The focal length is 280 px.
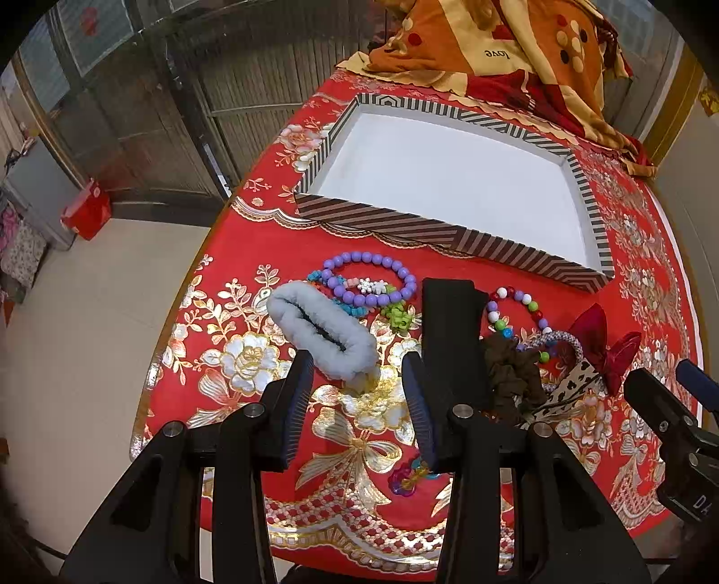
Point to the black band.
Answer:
(452, 333)

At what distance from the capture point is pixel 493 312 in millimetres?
208

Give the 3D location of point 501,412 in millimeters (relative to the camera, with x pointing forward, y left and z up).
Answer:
(166, -104, -85)

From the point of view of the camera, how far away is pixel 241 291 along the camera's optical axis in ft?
0.759

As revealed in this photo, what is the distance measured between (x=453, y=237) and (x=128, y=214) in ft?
7.070

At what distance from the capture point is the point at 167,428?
0.063m

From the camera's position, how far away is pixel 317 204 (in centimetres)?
23.6

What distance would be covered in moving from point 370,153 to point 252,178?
14.2 cm

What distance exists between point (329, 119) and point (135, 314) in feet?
4.686

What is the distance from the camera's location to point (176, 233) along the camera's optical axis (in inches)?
51.87

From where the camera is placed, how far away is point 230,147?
100.8 cm

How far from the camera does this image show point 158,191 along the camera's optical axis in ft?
4.266

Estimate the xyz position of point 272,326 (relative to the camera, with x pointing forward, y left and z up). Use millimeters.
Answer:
(218, 68, -27)

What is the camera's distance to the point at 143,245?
131.0 centimetres

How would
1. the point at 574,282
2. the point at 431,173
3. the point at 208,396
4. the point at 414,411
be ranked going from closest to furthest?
the point at 414,411
the point at 208,396
the point at 574,282
the point at 431,173

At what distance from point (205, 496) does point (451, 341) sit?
0.232 m

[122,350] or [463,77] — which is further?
[122,350]

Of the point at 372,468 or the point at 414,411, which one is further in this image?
the point at 372,468

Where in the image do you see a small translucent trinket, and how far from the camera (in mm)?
(411,479), 153 mm
